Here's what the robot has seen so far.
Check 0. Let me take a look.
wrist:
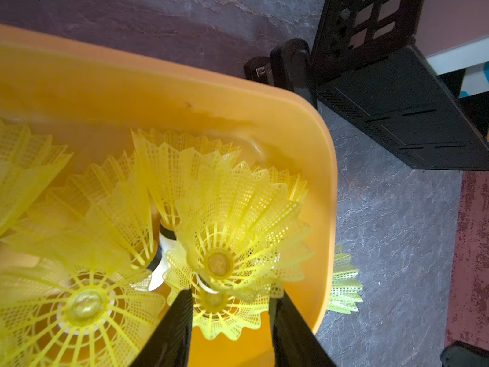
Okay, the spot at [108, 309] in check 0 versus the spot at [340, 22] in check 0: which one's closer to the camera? The nearer one is the spot at [108, 309] in check 0.
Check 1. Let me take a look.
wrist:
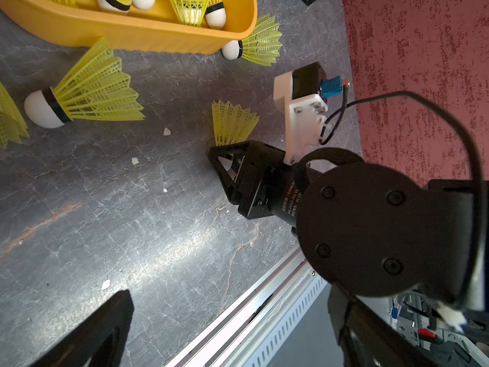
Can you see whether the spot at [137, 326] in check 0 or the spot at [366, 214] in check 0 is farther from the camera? The spot at [366, 214] in check 0 is deeper.
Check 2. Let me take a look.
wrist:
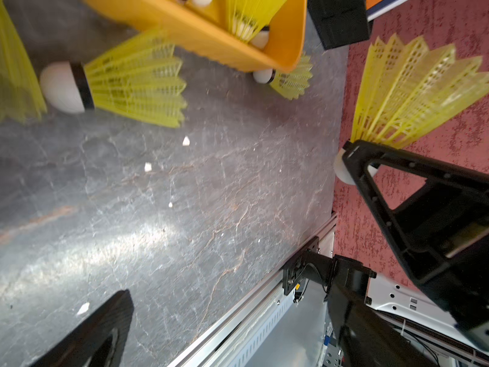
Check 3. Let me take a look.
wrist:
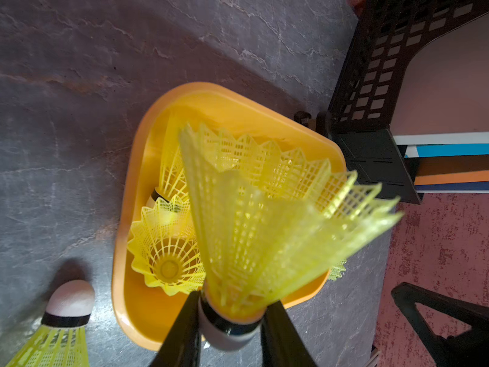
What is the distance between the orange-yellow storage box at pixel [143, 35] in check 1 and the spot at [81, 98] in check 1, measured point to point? It's about 7.3 centimeters.
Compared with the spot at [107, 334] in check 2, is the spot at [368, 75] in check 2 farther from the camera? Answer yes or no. yes
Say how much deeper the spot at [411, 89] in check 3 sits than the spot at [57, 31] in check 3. Looks like 16.8 centimeters.
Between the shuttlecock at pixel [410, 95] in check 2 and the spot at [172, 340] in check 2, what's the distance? Just about 29.6 centimeters.
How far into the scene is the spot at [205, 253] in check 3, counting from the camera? Approximately 7.2 centimeters.
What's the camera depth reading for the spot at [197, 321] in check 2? Roughly 26.2 centimeters from the viewpoint.
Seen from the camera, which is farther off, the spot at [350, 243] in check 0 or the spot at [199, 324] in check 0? The farther one is the spot at [350, 243] in check 0.
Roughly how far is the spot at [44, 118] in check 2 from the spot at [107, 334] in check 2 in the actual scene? Around 12.8 centimeters, point to point.
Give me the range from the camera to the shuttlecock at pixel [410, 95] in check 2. About 11.9 centimeters.
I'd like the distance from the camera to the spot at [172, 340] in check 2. Depth: 23.0 centimeters.
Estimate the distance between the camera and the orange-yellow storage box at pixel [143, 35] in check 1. Approximately 17.2 centimeters.
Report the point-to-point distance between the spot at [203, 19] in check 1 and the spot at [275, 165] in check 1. 21.5 centimeters
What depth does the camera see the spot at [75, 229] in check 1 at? The camera is 17.4 centimeters from the spot at [75, 229] in check 1.
